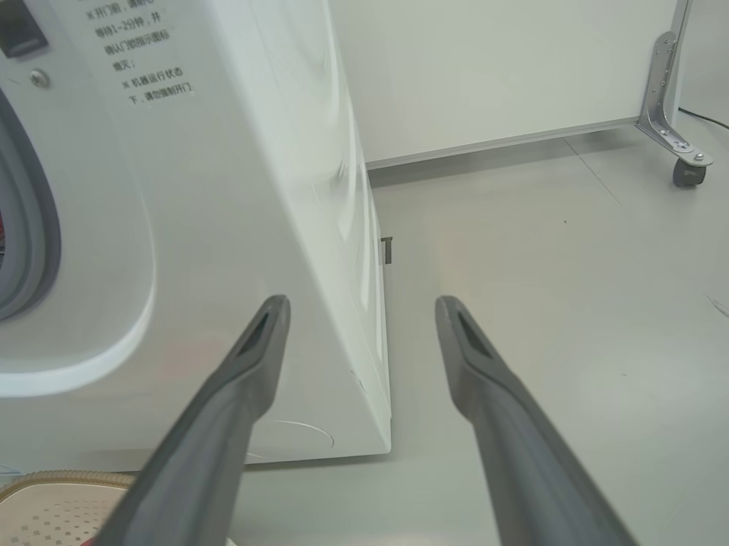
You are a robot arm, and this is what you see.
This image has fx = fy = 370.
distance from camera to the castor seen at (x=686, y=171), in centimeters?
67.7cm.
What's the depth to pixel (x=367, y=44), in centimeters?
I'd say 67.8cm.
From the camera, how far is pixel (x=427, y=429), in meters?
The camera is 0.449m from pixel (x=427, y=429).
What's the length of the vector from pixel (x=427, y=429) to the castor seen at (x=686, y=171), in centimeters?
That's roughly 65.6cm.
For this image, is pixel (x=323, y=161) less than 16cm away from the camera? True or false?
False
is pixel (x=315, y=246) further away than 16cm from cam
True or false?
True
